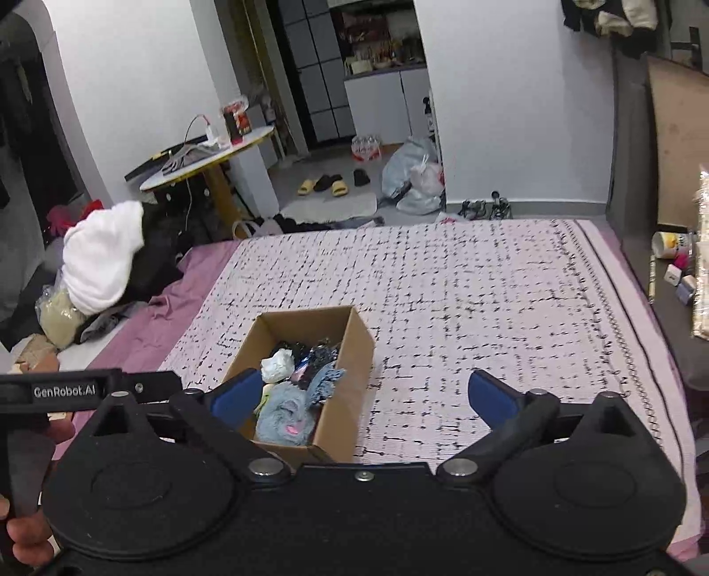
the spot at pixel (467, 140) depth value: 55.4 in.
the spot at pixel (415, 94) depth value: 90.6 in.
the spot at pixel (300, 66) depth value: 107.6 in.
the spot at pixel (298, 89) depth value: 114.6 in.
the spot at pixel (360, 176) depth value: 88.5 in.
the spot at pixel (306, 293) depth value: 25.7 in.
